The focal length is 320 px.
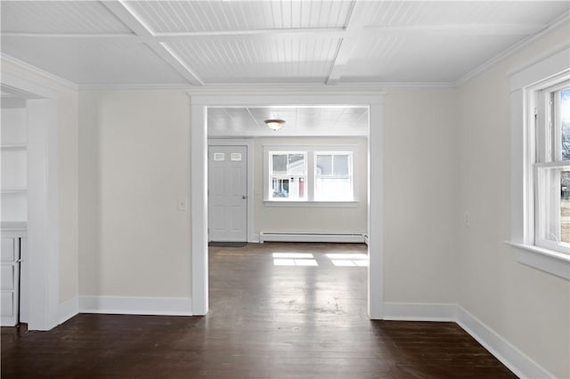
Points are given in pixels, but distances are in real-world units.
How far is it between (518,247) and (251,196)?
5.36m

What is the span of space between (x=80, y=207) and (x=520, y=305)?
155 inches

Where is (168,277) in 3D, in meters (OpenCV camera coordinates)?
(-1.18, 0.89, 3.22)

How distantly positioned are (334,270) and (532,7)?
3851mm

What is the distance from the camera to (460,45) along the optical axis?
7.40 feet

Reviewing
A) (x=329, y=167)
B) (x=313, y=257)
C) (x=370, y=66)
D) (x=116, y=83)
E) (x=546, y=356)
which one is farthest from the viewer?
(x=329, y=167)

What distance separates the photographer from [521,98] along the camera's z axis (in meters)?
2.18

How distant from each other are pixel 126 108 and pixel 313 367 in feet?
9.61

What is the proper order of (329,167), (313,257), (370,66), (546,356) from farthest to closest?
(329,167) > (313,257) > (370,66) > (546,356)

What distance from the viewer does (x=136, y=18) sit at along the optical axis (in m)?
1.83

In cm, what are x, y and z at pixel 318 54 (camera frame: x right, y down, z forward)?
(25, -101, 237)

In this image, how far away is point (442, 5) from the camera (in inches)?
67.9

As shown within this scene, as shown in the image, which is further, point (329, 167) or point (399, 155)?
point (329, 167)

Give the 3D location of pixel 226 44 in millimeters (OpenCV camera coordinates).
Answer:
(-405, -1010, 2199)

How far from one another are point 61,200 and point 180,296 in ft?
4.82

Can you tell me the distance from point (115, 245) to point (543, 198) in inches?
146

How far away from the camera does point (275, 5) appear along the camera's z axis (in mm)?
1717

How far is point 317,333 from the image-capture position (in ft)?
9.19

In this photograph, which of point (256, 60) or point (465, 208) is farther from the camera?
point (465, 208)

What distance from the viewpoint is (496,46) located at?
89.3 inches

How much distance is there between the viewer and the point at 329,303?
11.4 feet

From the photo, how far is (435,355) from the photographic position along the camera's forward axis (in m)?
2.46
